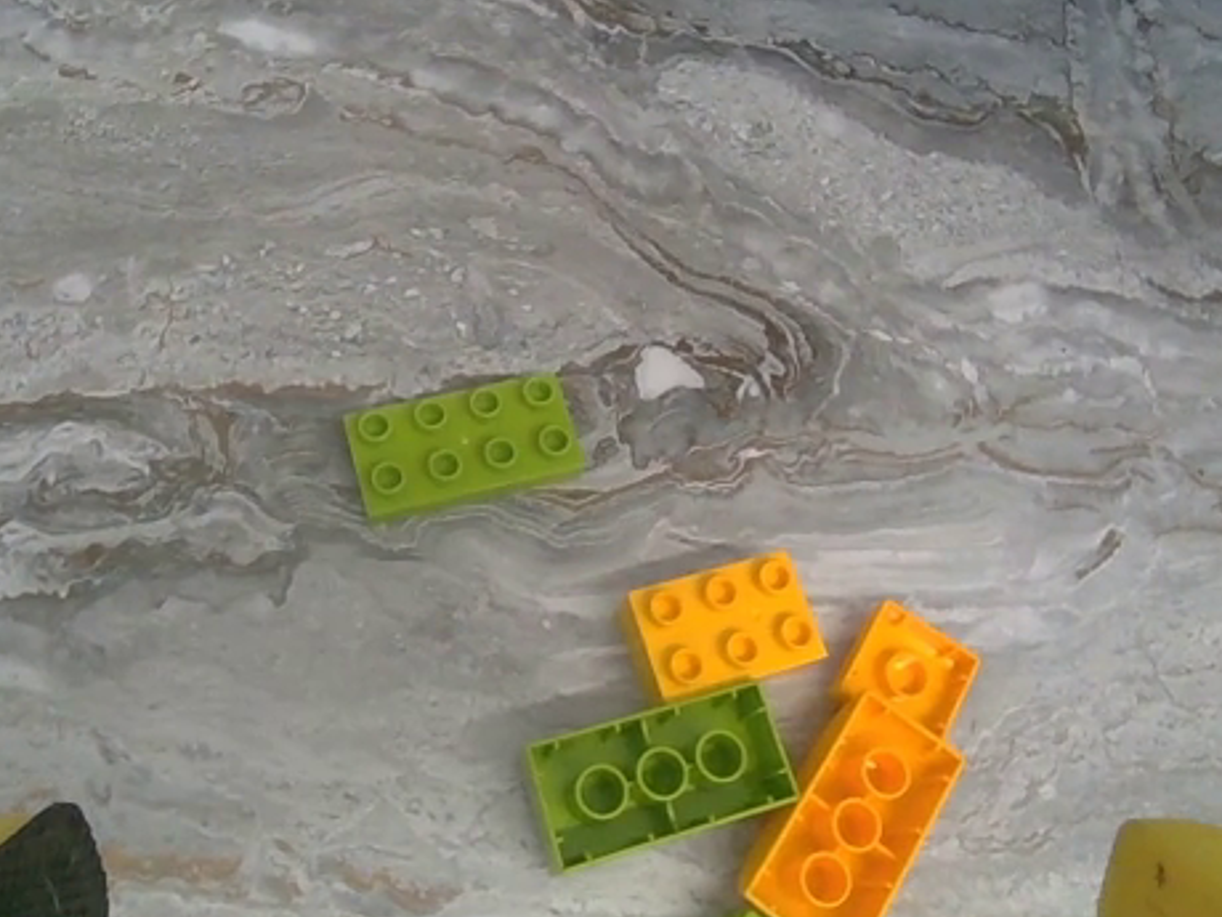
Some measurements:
### To make the upturned green brick at (662, 772)'s bounding box enclose the green eight-stud brick at (471, 445) as well, do you extend it on the left or right side?
Left

### Name the side of the upturned green brick at (662, 772) where the upturned orange brick at (856, 793) isn't, left or right.
Left

### In a selfie-style mirrored version of this photo, is the upturned orange brick at (856, 793) on the right side?
No

